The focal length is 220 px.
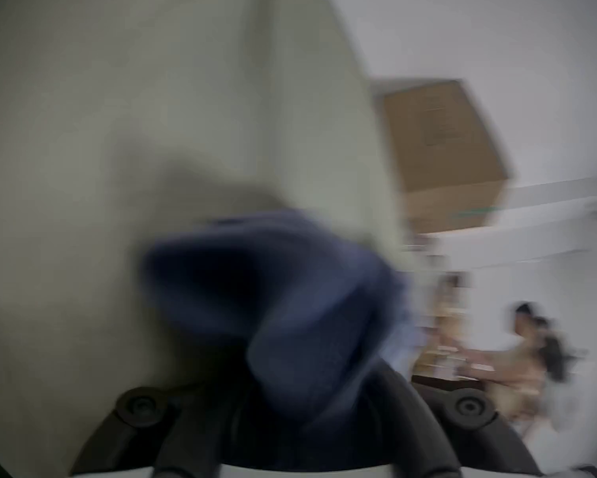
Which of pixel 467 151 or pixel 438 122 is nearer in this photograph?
pixel 467 151

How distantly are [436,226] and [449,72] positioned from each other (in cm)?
81.6

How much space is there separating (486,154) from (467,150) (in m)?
0.084

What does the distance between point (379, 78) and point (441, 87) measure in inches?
13.18

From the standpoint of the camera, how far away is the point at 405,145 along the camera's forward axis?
83.0cm

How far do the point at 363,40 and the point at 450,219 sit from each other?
0.938m

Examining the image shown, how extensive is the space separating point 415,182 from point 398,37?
0.661 m

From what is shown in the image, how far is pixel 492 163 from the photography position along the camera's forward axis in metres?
0.621

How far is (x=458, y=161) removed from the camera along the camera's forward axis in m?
0.697

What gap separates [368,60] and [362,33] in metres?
0.149

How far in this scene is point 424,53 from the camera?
2.196 feet

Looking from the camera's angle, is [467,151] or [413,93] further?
[413,93]

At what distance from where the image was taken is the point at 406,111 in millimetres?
870

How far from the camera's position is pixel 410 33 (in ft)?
1.956

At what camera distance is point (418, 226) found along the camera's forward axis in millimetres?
1062

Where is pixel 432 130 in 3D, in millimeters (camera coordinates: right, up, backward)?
(583, 462, -783)

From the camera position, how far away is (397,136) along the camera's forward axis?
0.860 metres

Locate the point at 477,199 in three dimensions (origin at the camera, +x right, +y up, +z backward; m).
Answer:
(0.760, 0.150, -0.741)

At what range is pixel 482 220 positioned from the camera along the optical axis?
930 mm

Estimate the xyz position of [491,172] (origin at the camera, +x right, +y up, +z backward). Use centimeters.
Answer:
(73.5, 23.5, -61.6)

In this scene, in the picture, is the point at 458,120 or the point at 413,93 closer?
the point at 458,120
